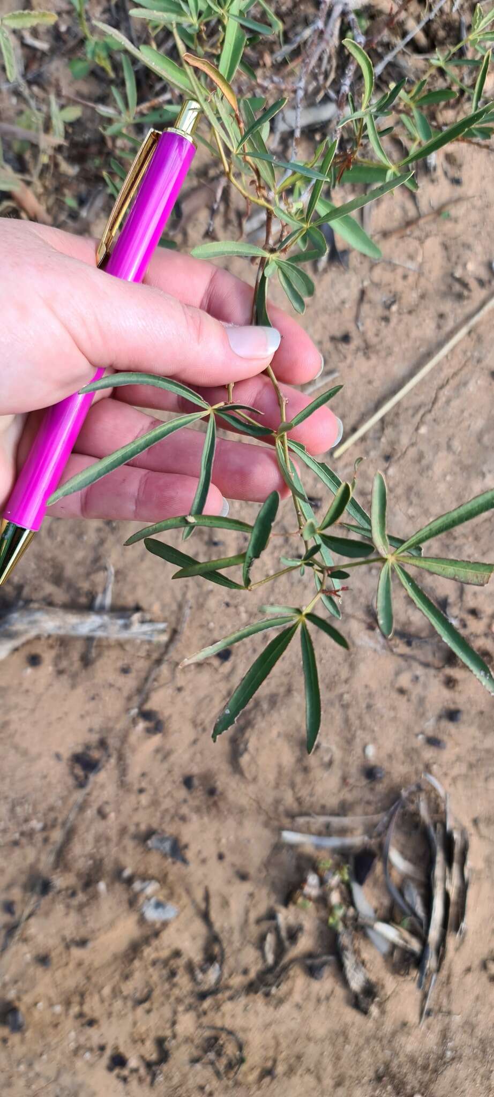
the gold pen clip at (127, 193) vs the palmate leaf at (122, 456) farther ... The gold pen clip.
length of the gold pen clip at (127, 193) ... 4.2 cm.
